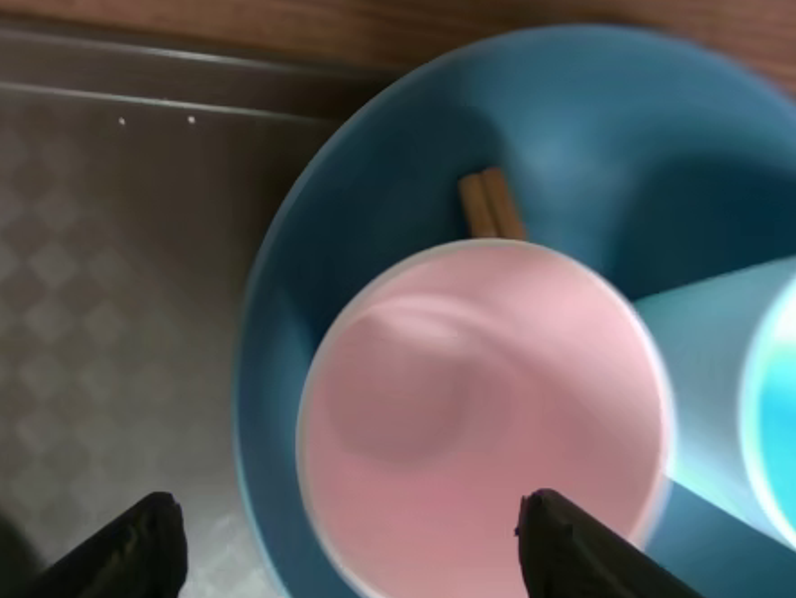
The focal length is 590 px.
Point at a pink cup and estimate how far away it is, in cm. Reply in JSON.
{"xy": [411, 416], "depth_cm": 19.0}
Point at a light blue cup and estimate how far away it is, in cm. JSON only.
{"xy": [787, 471], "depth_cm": 15.3}
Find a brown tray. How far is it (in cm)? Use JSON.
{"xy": [31, 172], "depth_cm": 18.6}
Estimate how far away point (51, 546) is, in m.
0.184
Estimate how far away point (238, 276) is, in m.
0.193
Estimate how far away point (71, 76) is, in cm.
18.7
